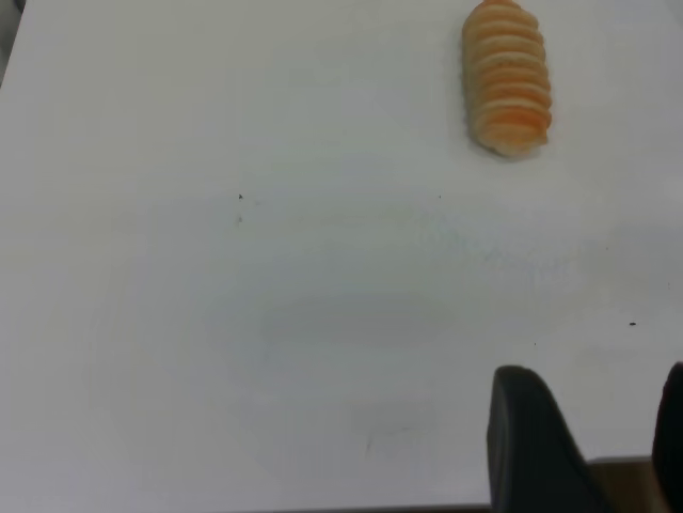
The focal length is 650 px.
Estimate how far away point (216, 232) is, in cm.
49.4
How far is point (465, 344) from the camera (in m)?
0.452
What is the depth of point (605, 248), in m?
0.483
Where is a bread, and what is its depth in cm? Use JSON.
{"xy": [506, 76], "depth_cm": 50.2}
